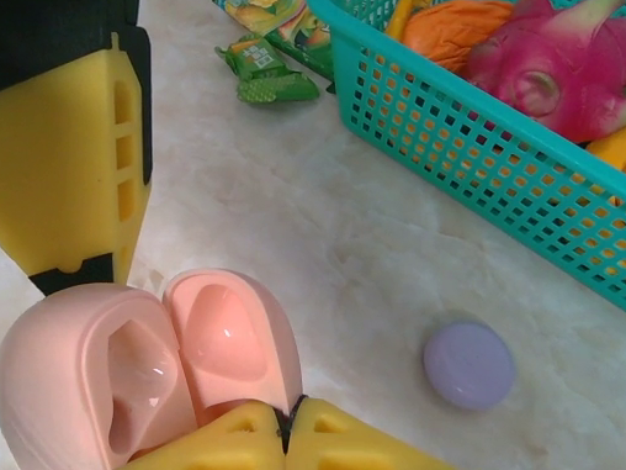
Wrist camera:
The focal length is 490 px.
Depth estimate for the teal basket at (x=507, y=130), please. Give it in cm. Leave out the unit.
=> 25.0
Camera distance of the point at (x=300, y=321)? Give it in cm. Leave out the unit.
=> 28.5
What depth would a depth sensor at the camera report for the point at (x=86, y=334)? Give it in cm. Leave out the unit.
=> 6.6
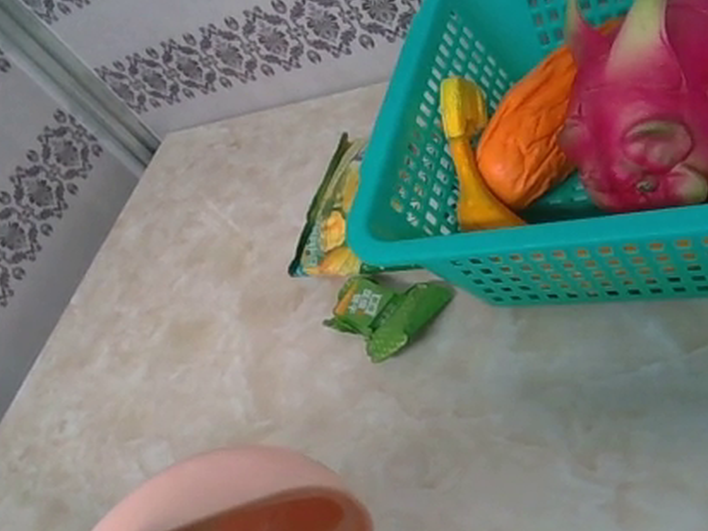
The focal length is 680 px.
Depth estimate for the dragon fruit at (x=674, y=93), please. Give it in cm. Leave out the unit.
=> 31.7
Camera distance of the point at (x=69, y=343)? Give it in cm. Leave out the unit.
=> 66.2
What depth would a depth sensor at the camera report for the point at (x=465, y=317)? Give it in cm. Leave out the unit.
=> 42.2
